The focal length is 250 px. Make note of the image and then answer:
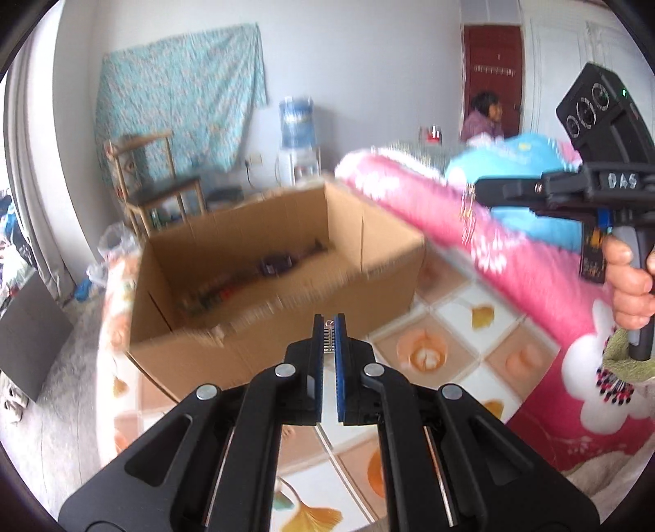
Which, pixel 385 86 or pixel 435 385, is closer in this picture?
pixel 435 385

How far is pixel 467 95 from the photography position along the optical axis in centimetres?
216.2

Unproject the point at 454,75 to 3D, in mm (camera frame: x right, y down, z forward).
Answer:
(1437, -2129, 2041)

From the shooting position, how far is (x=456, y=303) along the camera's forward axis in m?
0.30

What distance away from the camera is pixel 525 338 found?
235 millimetres

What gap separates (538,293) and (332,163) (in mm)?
2018

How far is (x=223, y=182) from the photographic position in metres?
1.73

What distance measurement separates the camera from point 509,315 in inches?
10.52

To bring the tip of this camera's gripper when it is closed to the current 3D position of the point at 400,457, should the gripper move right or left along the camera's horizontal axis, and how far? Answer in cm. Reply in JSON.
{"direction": "right", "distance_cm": 1.7}

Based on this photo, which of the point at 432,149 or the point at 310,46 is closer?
the point at 432,149

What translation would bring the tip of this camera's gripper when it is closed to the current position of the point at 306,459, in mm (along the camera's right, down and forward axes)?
(-20, 133, 31)

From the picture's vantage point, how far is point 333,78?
1652 millimetres

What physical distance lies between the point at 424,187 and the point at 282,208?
1.202 ft

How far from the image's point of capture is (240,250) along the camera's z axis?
1.206 ft

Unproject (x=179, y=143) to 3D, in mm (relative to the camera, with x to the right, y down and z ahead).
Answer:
(-1072, -837, 1427)

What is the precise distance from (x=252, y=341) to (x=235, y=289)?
16.6cm

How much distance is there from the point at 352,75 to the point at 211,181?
145.1cm

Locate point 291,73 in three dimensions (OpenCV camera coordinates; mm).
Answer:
(-286, -1415, 1504)

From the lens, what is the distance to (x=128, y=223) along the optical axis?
1.30 meters

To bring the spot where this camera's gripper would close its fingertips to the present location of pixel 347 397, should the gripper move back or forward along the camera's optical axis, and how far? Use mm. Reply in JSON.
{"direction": "back", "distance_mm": 59}

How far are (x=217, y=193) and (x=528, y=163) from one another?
1.64 metres

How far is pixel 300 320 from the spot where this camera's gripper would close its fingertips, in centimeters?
8.4

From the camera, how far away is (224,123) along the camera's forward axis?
1.51 meters

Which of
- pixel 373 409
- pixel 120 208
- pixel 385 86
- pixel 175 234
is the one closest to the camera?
pixel 373 409

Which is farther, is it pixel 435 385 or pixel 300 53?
pixel 300 53

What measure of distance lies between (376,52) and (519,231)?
2.18 meters

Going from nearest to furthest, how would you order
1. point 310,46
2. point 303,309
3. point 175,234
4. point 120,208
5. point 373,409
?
point 373,409, point 303,309, point 175,234, point 120,208, point 310,46
